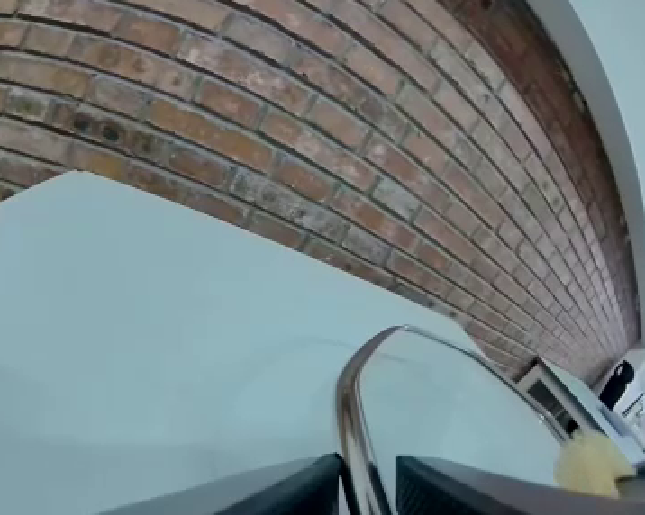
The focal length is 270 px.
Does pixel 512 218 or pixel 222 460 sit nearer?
pixel 222 460

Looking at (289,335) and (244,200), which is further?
(244,200)

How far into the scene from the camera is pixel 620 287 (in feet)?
3.276

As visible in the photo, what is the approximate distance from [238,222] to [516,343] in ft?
3.806

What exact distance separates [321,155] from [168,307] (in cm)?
41.4

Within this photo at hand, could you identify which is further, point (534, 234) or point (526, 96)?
point (534, 234)

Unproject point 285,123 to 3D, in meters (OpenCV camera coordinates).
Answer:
(-0.070, -0.245, 0.499)

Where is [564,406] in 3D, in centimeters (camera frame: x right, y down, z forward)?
(118.3, 67.5, 87.5)

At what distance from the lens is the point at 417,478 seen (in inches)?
2.69

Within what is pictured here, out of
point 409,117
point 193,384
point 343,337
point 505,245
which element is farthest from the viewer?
point 505,245

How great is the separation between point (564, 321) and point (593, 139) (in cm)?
86.1

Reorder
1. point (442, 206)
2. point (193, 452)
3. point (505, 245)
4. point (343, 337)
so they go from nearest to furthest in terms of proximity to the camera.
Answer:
point (193, 452) < point (343, 337) < point (442, 206) < point (505, 245)

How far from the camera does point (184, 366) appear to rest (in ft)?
0.557

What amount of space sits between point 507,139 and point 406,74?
300mm

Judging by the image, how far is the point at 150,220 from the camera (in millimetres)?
326

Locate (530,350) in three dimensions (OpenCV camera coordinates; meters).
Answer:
(0.996, 0.406, 1.019)

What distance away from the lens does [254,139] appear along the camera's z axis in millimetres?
501

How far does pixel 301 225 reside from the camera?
58.2 cm

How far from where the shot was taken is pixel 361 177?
0.563 metres

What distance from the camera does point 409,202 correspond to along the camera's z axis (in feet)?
1.985

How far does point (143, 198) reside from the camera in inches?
14.57

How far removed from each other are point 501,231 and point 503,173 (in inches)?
6.61

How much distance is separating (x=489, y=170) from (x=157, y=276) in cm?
70.1
